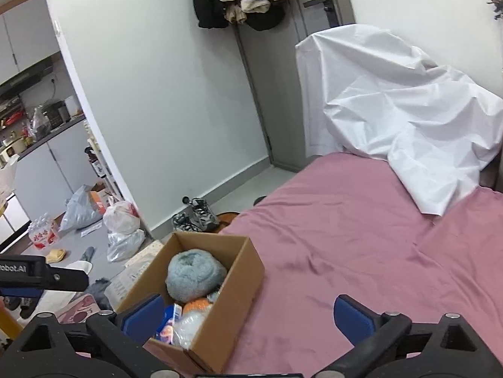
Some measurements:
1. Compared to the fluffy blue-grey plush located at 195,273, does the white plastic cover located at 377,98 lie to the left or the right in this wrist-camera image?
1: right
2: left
1: right
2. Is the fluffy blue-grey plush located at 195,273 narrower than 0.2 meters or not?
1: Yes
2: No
1: Yes
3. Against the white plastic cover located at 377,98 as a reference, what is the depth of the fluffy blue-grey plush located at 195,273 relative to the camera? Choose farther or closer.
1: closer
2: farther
1: closer
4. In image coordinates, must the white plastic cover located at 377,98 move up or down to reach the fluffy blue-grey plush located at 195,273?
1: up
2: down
2: down
